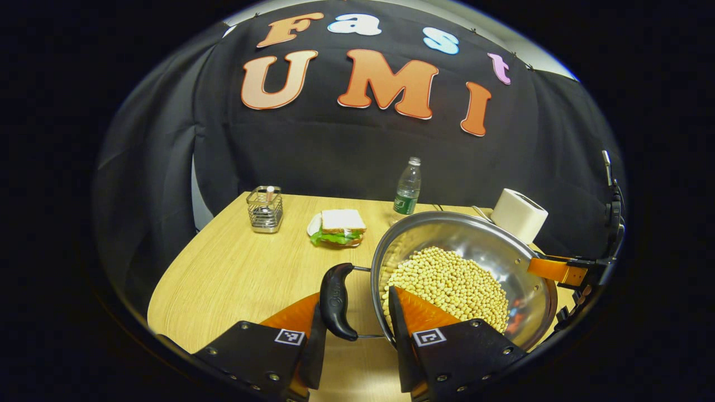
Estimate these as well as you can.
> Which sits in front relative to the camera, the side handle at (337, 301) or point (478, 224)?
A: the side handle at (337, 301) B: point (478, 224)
A
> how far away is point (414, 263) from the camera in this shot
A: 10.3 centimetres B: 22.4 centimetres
B
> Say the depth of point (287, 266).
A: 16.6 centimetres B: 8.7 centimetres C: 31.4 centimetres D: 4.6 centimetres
C
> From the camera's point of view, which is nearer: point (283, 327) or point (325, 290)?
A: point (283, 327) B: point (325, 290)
A
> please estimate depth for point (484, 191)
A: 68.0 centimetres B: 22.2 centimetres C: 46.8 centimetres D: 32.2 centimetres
A
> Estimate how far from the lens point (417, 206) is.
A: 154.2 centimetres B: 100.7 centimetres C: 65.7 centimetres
C
